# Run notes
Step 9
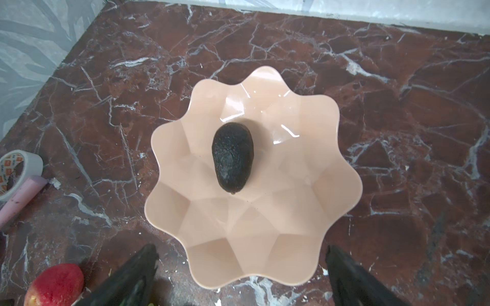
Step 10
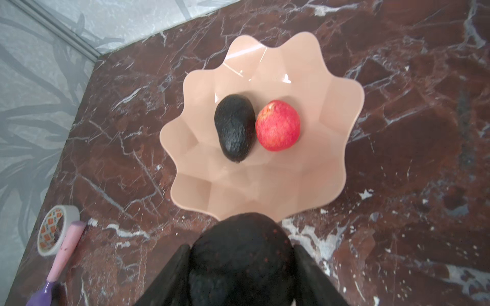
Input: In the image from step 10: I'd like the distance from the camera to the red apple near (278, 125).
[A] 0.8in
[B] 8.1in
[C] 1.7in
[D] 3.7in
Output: B
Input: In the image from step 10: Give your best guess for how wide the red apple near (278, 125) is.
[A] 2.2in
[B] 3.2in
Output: A
